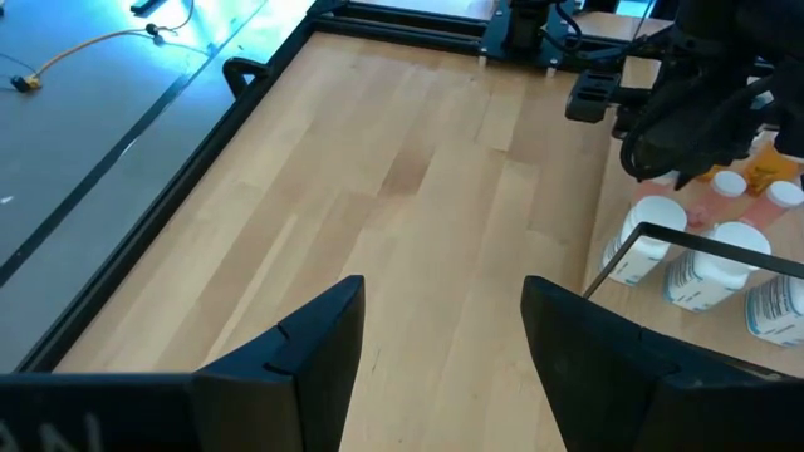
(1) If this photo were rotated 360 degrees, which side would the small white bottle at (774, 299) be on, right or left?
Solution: right
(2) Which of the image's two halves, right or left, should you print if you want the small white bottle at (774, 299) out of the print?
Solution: left
